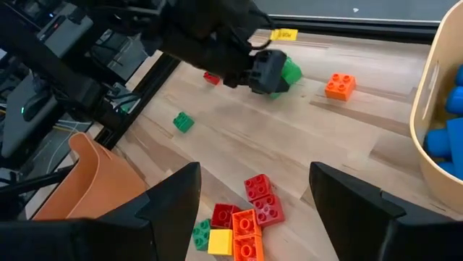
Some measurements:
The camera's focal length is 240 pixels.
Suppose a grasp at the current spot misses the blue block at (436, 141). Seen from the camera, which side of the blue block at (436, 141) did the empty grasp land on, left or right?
Left
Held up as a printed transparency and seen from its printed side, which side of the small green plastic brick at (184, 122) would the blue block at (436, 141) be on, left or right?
Right
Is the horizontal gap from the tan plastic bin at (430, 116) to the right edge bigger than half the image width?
No
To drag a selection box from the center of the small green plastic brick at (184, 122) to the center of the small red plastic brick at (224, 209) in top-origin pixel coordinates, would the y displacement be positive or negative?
Positive
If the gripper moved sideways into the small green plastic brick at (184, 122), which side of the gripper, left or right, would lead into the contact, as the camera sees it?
Left
